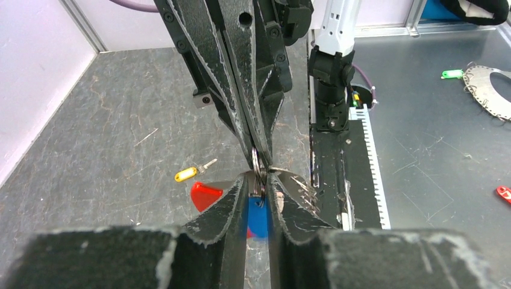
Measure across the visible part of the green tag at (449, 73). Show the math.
Physical size: about 4.5 cm
Endpoints: (442, 74), (462, 73)
Size in pixels = sqrt((462 - 442)^2 + (74 - 73)^2) = 20 px
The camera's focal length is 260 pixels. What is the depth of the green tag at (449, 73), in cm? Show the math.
Distance from the camera = focal length * physical size / size in pixels = 260 * 4.5 / 20 = 58.5 cm
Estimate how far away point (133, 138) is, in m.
0.633
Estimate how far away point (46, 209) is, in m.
0.545
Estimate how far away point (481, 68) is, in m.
0.614
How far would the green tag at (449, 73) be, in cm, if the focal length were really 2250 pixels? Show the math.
Distance from the camera = focal length * physical size / size in pixels = 2250 * 4.5 / 20 = 506.2 cm
